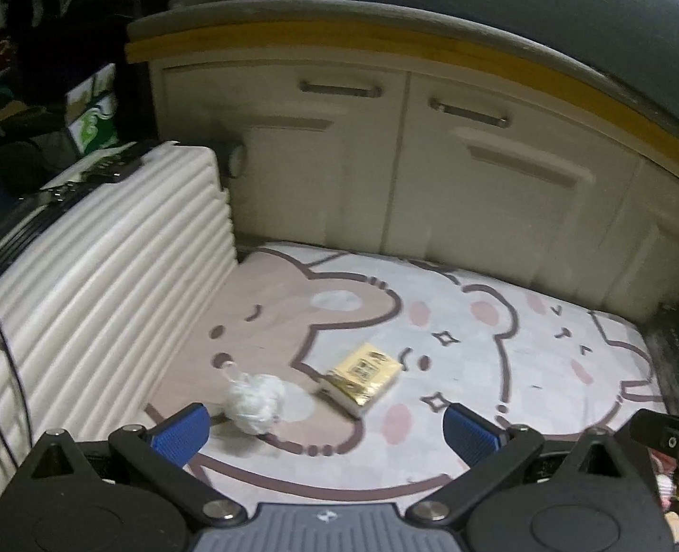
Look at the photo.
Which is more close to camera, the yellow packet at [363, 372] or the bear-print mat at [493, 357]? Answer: the yellow packet
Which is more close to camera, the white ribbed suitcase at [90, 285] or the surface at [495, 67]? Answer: the white ribbed suitcase at [90, 285]
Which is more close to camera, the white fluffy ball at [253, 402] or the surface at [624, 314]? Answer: the white fluffy ball at [253, 402]
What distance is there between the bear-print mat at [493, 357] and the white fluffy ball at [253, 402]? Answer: roughly 30.6 cm
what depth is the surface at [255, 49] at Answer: Its depth is about 38.3 cm.
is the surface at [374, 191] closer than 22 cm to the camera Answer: no
